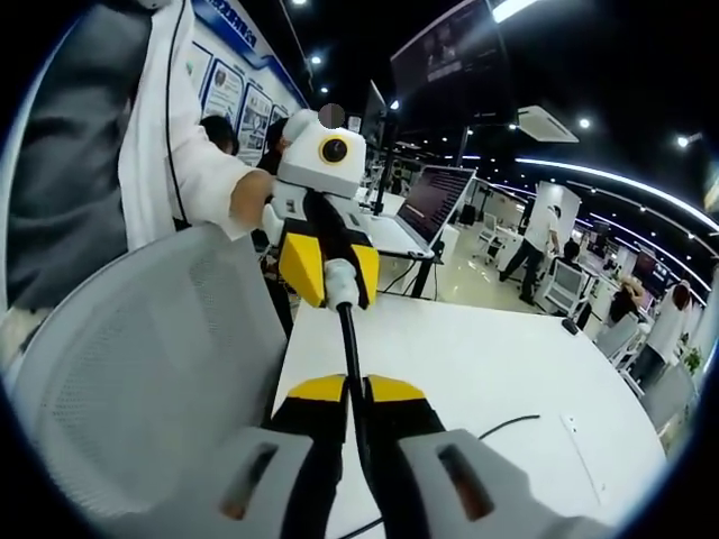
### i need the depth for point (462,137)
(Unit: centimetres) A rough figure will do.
58 cm

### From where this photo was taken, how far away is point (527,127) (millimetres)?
2285 mm

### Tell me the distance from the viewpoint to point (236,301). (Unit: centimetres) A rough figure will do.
30 cm

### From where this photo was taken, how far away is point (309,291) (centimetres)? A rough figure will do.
13 cm

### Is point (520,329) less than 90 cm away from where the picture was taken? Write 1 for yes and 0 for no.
1

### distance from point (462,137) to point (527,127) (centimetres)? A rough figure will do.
319 cm

